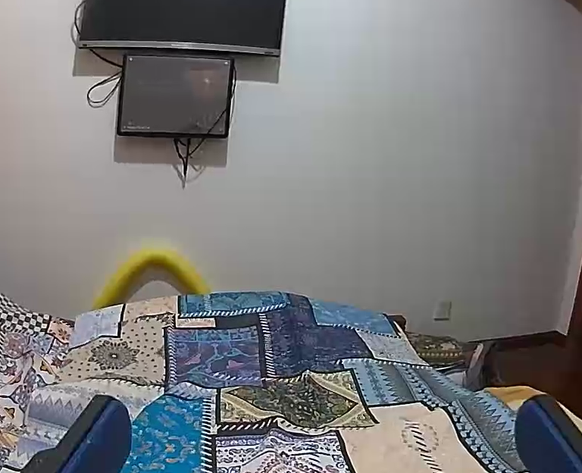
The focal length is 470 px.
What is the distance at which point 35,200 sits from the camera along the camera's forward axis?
59.63 inches

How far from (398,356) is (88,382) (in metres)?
0.581

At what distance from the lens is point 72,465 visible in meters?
0.083

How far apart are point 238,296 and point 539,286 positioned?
183.7 cm

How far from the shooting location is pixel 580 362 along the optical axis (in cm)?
204.7

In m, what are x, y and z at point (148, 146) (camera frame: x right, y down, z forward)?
(-0.512, -0.324, 1.595)

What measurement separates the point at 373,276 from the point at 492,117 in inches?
35.98

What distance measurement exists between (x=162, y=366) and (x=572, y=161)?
2.242 m

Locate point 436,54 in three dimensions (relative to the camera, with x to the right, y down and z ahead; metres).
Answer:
(0.605, -0.784, 1.806)

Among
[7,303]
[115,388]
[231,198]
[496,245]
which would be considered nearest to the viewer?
[115,388]

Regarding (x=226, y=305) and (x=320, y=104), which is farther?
(x=320, y=104)

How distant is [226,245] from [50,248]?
2.202ft

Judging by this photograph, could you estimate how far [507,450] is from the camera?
1.685 feet

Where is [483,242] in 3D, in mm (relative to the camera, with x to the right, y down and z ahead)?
(896, 18, 2043)

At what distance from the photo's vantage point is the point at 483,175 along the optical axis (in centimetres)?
197.4

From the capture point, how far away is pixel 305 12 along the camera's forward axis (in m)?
1.642

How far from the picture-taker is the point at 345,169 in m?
1.798

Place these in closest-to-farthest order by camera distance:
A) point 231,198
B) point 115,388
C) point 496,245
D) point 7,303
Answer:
point 115,388 → point 7,303 → point 231,198 → point 496,245

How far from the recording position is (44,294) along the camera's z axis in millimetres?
1578

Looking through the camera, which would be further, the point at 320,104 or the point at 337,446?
the point at 320,104

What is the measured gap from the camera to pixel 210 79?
5.025 ft

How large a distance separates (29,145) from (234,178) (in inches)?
30.71

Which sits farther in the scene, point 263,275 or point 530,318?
point 530,318
